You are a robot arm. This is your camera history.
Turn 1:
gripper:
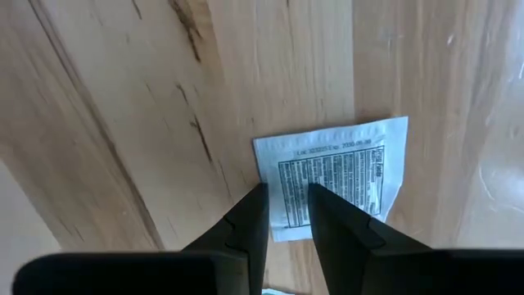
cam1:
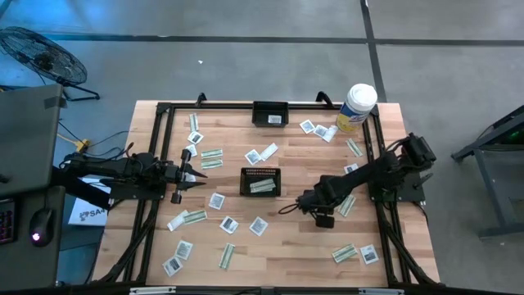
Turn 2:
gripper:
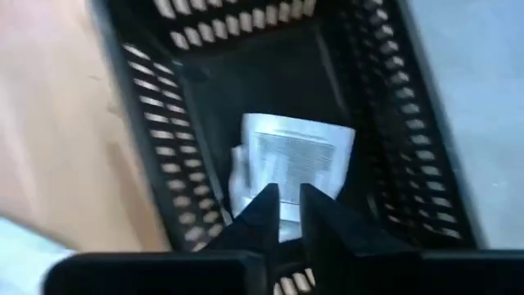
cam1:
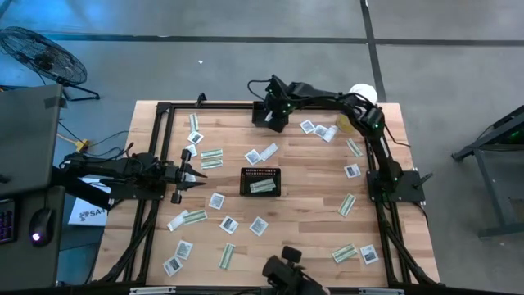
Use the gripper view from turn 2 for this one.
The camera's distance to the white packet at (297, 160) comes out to fourteen centimetres.
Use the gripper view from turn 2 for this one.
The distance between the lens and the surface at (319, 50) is fifteen centimetres.
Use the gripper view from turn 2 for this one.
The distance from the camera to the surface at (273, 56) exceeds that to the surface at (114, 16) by six centimetres.
